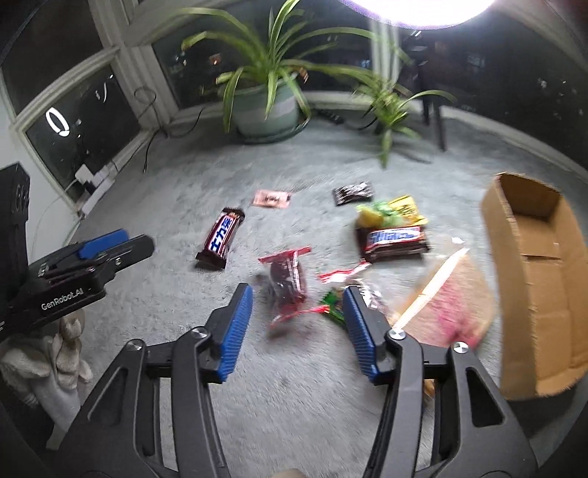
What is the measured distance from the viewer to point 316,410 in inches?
6.02

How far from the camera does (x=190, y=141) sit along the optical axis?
1.614 ft

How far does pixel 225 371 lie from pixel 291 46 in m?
0.49

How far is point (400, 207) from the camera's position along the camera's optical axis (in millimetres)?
256

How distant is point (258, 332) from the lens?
0.679ft

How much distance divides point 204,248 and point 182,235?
0.248 feet

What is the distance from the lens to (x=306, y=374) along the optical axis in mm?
176

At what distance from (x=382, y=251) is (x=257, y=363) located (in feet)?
0.55

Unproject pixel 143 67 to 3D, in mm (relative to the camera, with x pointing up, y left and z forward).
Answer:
(528, 483, 455)

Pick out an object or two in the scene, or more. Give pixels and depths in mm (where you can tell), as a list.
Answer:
- open cardboard box [537, 265]
- red-wrapped snack [289, 283]: 199 mm

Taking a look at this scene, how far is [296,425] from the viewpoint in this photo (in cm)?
14.6

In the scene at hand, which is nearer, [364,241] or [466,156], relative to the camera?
[364,241]

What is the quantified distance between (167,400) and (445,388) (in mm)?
262

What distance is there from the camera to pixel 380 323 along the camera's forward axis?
84mm

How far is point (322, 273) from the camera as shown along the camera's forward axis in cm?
23.3

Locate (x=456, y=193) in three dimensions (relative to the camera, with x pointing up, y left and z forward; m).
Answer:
(0.054, -0.229, 0.258)

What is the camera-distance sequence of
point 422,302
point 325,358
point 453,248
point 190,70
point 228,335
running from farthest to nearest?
point 190,70, point 453,248, point 325,358, point 422,302, point 228,335

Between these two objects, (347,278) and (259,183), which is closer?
(347,278)
